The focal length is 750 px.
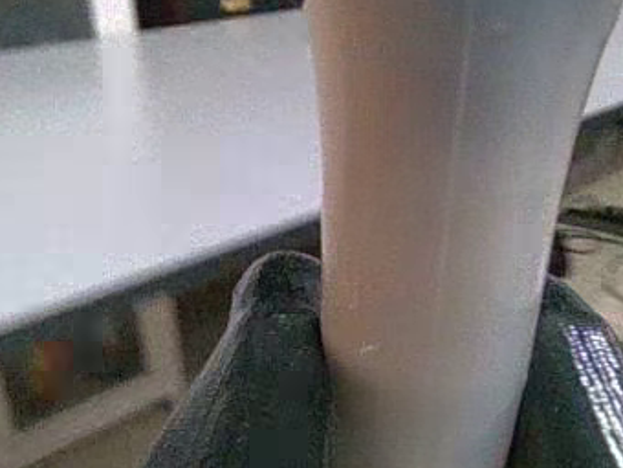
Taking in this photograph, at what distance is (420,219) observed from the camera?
0.060 metres

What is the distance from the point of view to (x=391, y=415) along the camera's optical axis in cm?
7.1

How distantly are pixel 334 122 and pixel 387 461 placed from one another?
3.4 centimetres

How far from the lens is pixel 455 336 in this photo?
0.066 metres

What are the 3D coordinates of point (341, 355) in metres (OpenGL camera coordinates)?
(0.003, -0.011, -0.072)

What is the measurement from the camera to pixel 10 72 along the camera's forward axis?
0.830 meters

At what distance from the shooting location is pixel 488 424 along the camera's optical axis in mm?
72

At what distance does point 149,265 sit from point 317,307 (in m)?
0.342

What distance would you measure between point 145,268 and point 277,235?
0.273ft

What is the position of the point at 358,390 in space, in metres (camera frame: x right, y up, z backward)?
(0.004, -0.015, -0.072)

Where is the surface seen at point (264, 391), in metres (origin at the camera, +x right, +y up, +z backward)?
(-0.004, -0.014, -0.067)

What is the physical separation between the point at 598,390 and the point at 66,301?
1.142 ft

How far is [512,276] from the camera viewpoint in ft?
0.210

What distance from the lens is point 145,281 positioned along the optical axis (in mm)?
407

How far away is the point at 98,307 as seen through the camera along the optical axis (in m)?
0.396

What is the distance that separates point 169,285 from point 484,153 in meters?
0.375

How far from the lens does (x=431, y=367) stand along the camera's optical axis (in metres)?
0.067

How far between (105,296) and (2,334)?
2.05 inches
